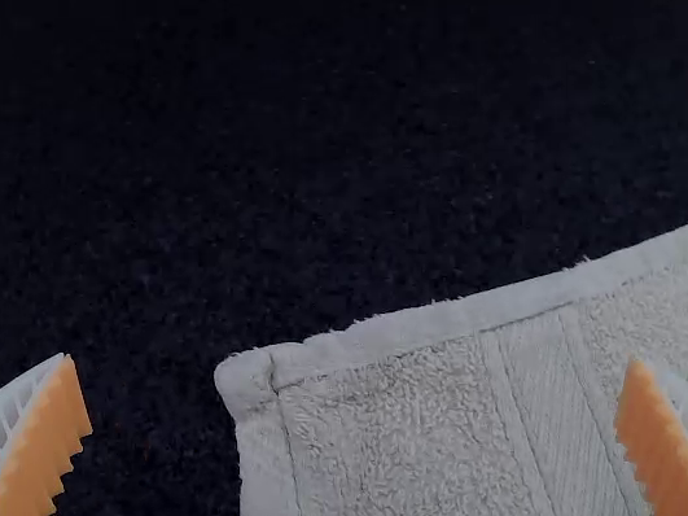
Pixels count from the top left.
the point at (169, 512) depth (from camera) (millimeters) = 138
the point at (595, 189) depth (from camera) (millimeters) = 183
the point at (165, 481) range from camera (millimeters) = 141
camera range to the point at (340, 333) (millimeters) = 154
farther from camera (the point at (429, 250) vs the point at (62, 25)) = point at (62, 25)
